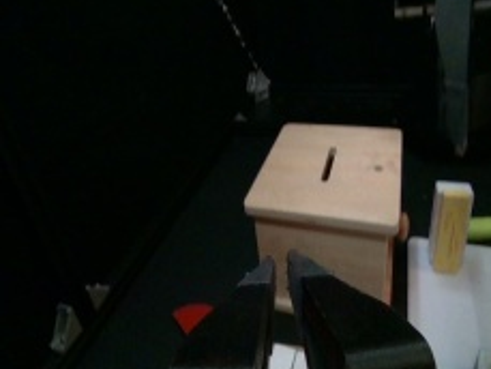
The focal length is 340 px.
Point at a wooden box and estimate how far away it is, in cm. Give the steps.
Location: (329, 198)
Edge pixels: (254, 220), (400, 209)
Size in the image = sqrt((400 - 254)^2 + (220 - 209)^2) = 146 px
Physical size: about 13.4 cm
Depth = focal length * physical size / size in the image = 340 * 13.4 / 146 = 31.2 cm
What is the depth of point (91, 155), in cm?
37.7
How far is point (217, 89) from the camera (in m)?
0.630
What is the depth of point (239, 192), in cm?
54.0
